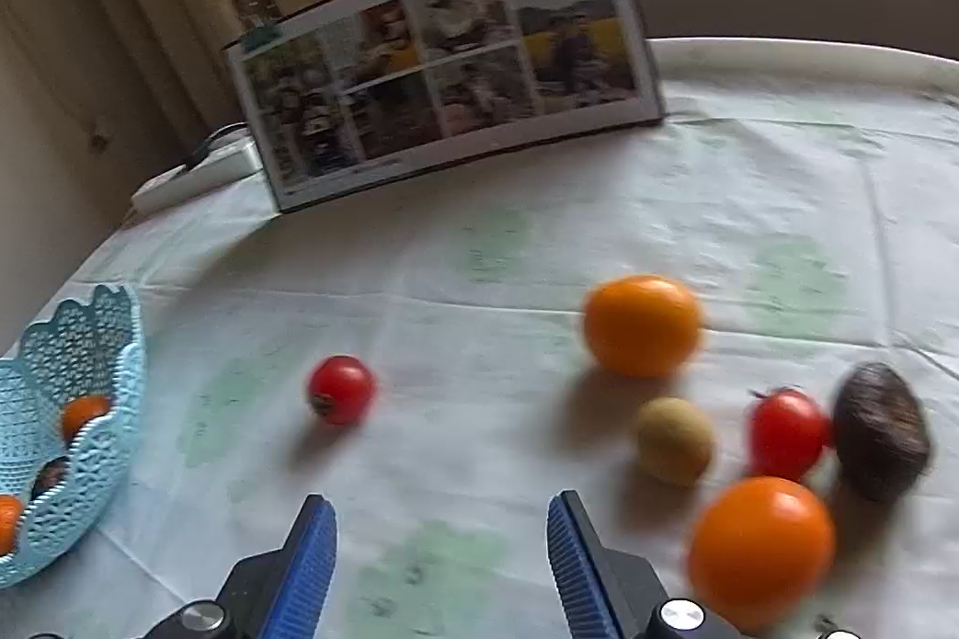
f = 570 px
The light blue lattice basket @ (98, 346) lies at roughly 32 cm from the camera.
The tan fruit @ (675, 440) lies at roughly 15 cm from the camera.
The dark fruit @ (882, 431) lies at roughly 12 cm from the camera.
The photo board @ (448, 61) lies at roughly 34 cm from the camera.
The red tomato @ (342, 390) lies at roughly 22 cm from the camera.
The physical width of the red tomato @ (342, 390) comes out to 3 cm.
